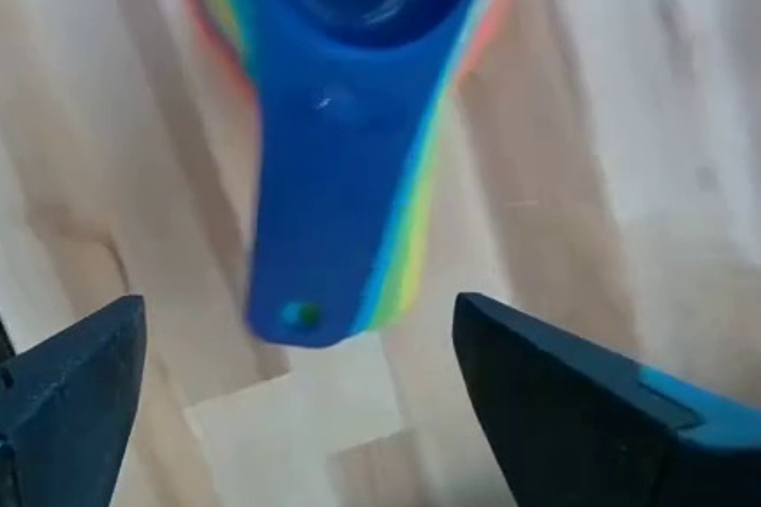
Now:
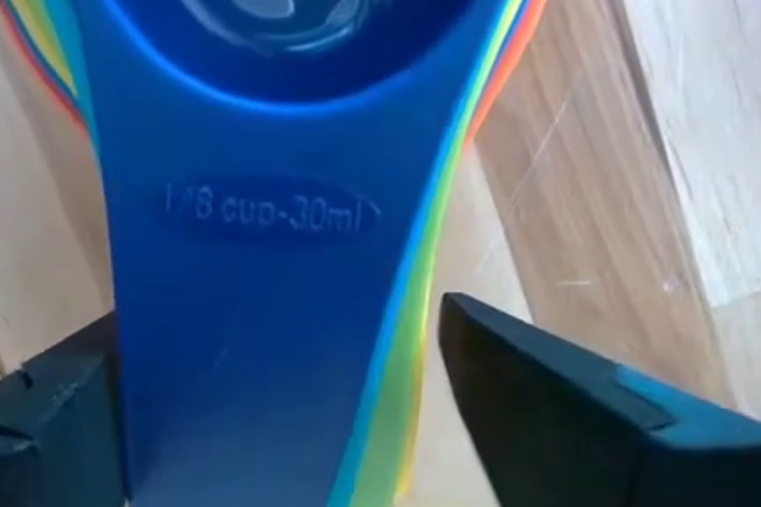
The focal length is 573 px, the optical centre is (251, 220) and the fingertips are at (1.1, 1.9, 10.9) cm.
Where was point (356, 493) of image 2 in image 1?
[379, 301]
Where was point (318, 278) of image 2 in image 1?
[369, 153]
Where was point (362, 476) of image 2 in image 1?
[382, 291]
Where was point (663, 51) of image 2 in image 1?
[588, 46]
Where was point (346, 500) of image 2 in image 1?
[372, 303]
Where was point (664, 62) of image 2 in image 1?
[588, 53]
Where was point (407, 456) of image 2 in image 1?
[407, 287]
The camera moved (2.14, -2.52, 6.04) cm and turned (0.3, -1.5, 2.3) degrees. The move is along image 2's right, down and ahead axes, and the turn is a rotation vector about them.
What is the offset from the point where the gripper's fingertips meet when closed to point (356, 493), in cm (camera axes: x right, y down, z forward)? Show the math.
Same point in image 1: (379, 301)
Lens distortion: small
With the camera's turn undone = (379, 301) rotated by (-0.3, 1.5, -2.3) degrees = (398, 299)
Disparity in y = 299 - 493 = -194 px
Pixels from centre = 299 - 220 = 79 px
Depth = (focal length × move down - pixels from centre × move ahead) / disparity = (573 × (-2.52) - 79 × 6.04) / (-194) = (-1443.96 - 477.16) / (-194) = -1921.12 / (-194) = 9.9 cm
Right of the camera = (x - centre x) × depth / focal length = (356 - 251) × 9.9 / 573 = 1.8 cm
Down from the camera = (y - centre y) × depth / focal length = (493 - 220) × 9.9 / 573 = 4.7 cm
From the fingertips = (right, down, depth) - fingertips = (1.8, 4.7, 9.9) - (1.1, 1.9, 10.9) = (0.7, 2.8, -1.0) cm
Between the fingers? no
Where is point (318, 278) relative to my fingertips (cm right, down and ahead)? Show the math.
Same point in image 1: (369, 153)
Lens distortion: small
With the camera's turn undone = (369, 153) rotated by (-0.3, 1.5, -2.3) degrees = (382, 151)
Disparity in y = 151 - 278 = -127 px
Pixels from centre = 151 - 220 = -69 px
Depth = (focal length × move down - pixels from centre × move ahead) / disparity = (573 × (-2.52) - (-69) × 6.04) / (-127) = (-1443.96 - (-416.76)) / (-127) = -1027.2 / (-127) = 8.1 cm
Right of the camera = (x - centre x) × depth / focal length = (318 - 251) × 8.1 / 573 = 0.9 cm
Down from the camera = (y - centre y) × depth / focal length = (278 - 220) × 8.1 / 573 = 0.8 cm
From the fingertips = (right, down, depth) - fingertips = (0.9, 0.8, 8.1) - (1.1, 1.9, 10.9) = (-0.2, -1.1, -2.8) cm
Between the fingers? no
